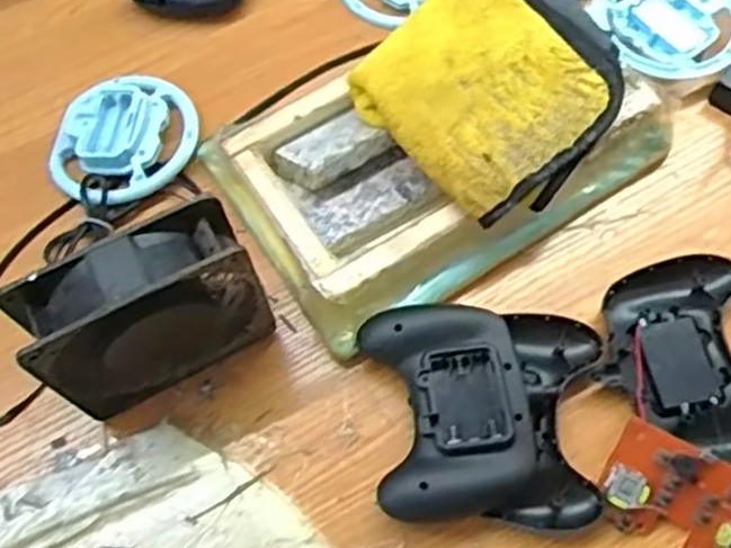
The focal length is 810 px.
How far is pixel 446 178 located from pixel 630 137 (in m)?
0.136

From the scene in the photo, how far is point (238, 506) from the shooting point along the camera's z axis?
45.2 cm

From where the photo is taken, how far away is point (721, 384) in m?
0.471

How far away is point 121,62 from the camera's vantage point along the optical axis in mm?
586

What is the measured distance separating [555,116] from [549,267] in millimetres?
94

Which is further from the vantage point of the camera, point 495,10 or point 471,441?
point 495,10

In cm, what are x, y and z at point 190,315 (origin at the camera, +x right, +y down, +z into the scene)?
(-9.4, 2.2, 43.4)

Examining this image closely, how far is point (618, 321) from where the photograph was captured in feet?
1.585

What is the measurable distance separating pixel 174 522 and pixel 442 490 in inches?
5.94

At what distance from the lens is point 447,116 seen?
1.590ft

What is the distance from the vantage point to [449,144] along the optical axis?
0.480 meters

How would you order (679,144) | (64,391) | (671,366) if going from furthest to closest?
1. (679,144)
2. (671,366)
3. (64,391)

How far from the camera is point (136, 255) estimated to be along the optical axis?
1.295ft

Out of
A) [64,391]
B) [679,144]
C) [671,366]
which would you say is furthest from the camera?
[679,144]

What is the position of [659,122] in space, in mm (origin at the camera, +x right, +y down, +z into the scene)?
(190, -98, 524)

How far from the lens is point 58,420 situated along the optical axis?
47.5cm

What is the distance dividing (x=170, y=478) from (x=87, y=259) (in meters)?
0.146

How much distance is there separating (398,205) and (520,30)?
135 mm

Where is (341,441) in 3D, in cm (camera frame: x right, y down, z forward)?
(-1.4, 9.8, 46.9)

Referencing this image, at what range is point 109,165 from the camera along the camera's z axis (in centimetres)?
53.2

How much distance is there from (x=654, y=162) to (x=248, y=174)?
0.884 feet

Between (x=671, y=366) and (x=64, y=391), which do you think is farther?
(x=671, y=366)
